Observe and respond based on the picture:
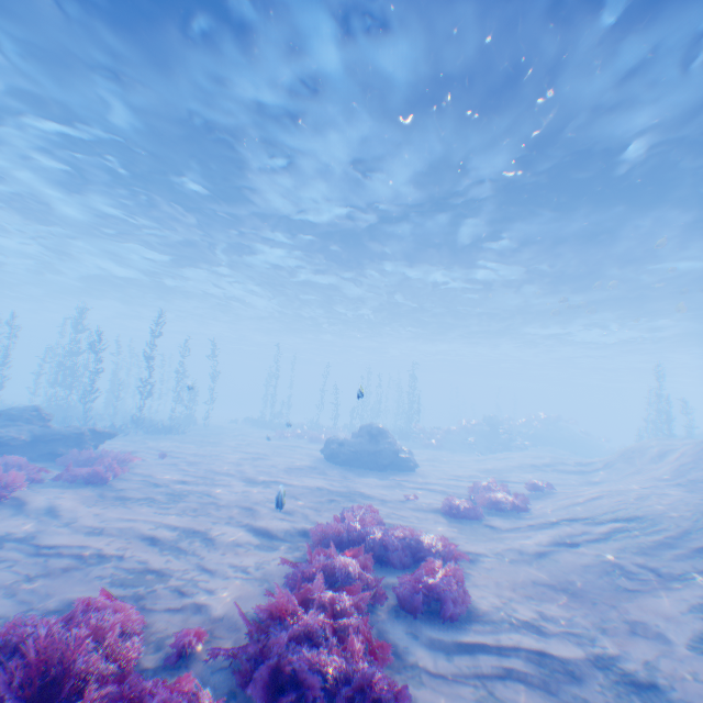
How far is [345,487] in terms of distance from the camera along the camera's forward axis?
1334 cm

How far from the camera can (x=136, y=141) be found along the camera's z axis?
14.2 meters

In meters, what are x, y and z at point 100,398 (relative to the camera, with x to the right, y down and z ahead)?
(-43.42, 8.08, 60.81)

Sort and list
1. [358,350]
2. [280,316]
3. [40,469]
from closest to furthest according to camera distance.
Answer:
[40,469], [280,316], [358,350]

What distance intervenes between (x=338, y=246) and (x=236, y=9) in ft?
43.5

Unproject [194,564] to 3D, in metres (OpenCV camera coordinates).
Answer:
(-2.80, 3.80, 6.28)

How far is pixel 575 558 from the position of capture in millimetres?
7391

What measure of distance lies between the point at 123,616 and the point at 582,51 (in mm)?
14703

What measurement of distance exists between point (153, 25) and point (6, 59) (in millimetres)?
5721

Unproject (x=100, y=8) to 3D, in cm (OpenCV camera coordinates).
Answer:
(-663, -906, 928)

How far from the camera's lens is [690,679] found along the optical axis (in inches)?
170

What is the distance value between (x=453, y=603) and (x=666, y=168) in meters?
16.3

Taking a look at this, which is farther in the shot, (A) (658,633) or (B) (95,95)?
(B) (95,95)

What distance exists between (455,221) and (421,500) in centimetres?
1322

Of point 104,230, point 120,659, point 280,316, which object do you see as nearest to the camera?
point 120,659

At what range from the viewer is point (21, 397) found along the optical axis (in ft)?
144

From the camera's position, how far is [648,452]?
1686 centimetres

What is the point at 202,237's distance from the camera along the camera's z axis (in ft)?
74.1

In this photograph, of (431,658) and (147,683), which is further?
(431,658)

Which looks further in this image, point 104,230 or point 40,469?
point 104,230

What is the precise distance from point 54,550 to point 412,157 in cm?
1528

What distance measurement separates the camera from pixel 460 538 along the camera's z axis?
8.93 m

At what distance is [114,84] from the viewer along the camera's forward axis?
1159cm
